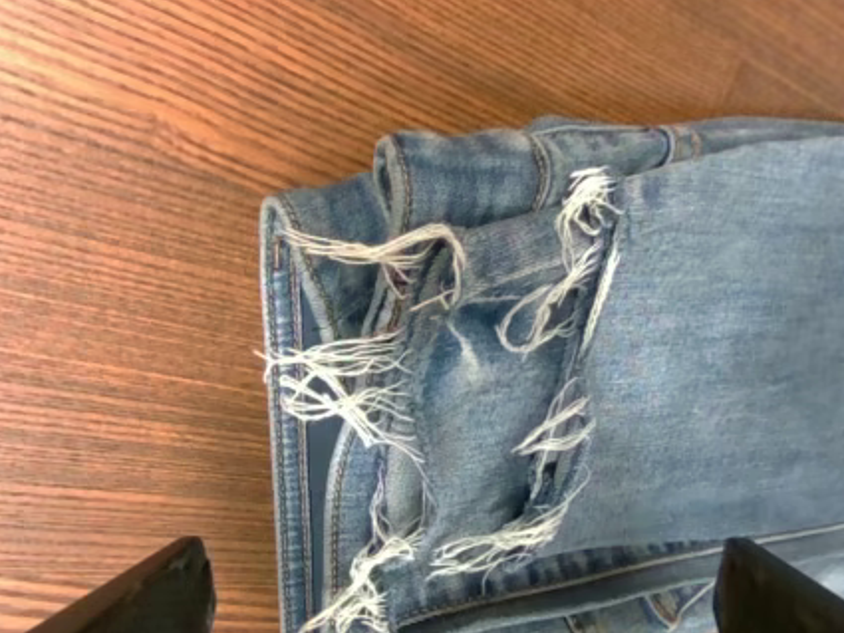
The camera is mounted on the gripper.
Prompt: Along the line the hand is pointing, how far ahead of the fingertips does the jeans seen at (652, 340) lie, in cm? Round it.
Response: approximately 13 cm

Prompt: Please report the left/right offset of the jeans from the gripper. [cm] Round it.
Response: right by 6 cm

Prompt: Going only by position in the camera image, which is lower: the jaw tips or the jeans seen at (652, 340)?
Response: the jaw tips

